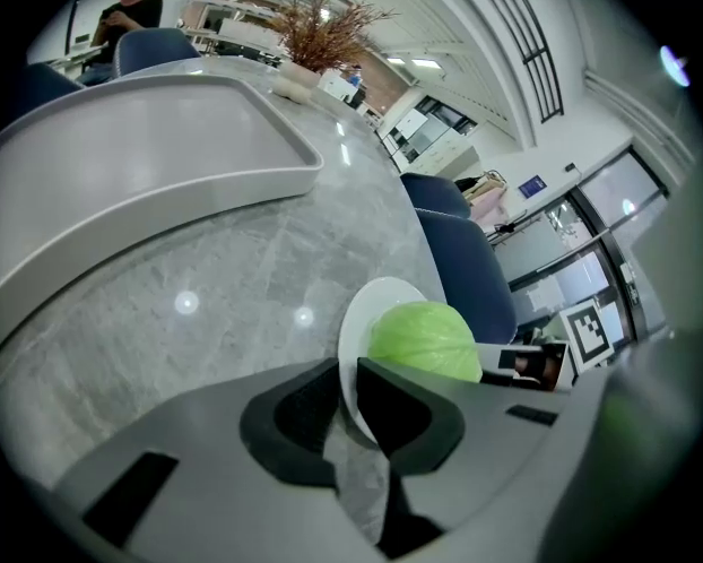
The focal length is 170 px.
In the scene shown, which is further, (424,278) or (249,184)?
(424,278)

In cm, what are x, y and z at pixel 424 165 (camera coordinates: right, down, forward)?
(164.9, -259.1, 322.1)

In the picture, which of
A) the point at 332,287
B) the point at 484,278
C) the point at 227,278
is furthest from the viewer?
the point at 484,278

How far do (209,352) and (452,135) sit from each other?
4.636 metres

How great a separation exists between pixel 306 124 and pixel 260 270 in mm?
310

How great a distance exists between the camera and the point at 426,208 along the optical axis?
629 millimetres

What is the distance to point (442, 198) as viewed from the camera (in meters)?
0.615

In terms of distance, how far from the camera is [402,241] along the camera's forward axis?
241 mm

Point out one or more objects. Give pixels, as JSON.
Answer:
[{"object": "cabbage", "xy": [426, 338]}]

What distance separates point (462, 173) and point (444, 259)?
4080 mm

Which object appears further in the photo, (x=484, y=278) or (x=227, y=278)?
(x=484, y=278)

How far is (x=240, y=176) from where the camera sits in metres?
0.088

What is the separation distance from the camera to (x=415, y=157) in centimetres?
386.2

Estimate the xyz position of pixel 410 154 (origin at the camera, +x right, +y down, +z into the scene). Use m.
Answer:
(1.681, -3.557, 3.978)

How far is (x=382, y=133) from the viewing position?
15.919ft

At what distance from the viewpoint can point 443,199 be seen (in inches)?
24.05

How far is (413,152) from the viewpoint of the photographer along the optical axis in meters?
3.909

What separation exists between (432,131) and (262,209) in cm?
555.9
